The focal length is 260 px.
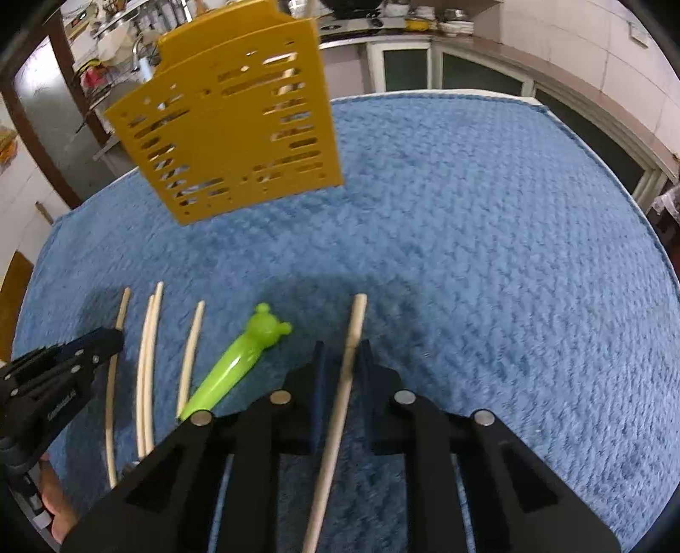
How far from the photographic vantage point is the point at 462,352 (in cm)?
12.0

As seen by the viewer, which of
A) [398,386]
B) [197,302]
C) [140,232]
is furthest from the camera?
[140,232]

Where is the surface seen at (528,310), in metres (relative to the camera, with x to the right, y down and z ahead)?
(0.110, 0.018, 0.124)

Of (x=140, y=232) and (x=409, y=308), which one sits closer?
(x=409, y=308)

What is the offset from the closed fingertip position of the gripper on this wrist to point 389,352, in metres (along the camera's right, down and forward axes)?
(0.024, 0.000, -0.003)

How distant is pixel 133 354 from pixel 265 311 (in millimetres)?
119

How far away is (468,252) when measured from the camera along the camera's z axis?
0.149 metres

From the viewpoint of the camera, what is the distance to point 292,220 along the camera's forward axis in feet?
0.598

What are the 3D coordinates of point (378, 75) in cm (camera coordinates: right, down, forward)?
(16.5, -87.2, 86.6)

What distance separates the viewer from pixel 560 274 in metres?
0.131

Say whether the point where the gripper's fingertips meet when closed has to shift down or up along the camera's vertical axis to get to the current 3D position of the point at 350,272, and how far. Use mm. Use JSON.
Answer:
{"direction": "up", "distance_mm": 41}

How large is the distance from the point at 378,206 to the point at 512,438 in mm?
160

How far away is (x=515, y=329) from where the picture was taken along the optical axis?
12.0 centimetres

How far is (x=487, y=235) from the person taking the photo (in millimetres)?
154

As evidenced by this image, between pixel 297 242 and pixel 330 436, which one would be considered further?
pixel 297 242

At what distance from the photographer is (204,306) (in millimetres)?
154

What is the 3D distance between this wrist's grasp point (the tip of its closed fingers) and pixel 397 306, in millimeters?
38

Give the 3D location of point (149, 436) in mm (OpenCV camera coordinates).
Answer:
(-119, 98, 107)

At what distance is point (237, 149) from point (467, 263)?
6.63 inches

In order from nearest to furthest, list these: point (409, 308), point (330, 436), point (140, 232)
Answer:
point (330, 436), point (409, 308), point (140, 232)

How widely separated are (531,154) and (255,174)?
0.899 feet

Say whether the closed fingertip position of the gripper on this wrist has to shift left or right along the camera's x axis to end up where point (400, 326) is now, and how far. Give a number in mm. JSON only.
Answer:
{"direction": "right", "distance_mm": 30}

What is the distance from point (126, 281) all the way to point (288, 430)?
21.7cm

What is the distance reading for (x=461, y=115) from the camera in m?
0.247

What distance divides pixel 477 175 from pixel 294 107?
6.03 inches

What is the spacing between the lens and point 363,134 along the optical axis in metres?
0.233

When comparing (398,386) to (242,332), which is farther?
(242,332)
